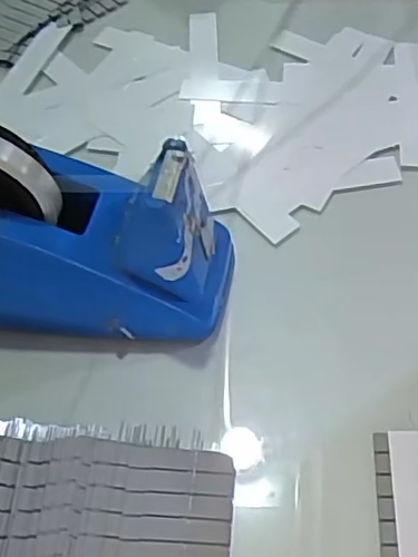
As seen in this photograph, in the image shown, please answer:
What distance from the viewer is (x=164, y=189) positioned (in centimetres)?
29.8

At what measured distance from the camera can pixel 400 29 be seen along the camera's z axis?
49.5cm

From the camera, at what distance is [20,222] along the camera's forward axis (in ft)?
1.073

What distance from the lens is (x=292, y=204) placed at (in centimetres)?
40.9

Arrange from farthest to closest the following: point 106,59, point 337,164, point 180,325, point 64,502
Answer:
point 106,59
point 337,164
point 180,325
point 64,502

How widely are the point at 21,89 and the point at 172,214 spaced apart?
25.5 cm

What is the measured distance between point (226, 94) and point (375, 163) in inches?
4.73

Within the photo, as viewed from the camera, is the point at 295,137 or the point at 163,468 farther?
the point at 295,137

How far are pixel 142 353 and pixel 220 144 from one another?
0.159m

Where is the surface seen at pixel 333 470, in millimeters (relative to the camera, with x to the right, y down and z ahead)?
(62, 95, 323)

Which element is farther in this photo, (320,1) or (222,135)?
(320,1)

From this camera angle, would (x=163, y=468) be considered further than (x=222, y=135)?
No

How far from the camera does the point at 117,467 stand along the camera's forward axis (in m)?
0.322

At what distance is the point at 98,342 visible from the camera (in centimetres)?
37.4

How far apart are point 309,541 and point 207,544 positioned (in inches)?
1.84

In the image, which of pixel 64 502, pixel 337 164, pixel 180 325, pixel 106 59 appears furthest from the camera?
pixel 106 59

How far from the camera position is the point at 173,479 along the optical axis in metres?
0.322

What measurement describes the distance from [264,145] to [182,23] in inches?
5.81

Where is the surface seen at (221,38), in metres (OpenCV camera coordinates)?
(0.010, -0.186, 0.497)

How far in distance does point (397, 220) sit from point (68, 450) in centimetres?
23.4

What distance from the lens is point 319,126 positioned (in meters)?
0.438

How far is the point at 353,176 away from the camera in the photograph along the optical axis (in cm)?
41.7

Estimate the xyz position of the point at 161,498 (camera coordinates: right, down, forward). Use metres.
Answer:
(-0.022, 0.103, 0.317)
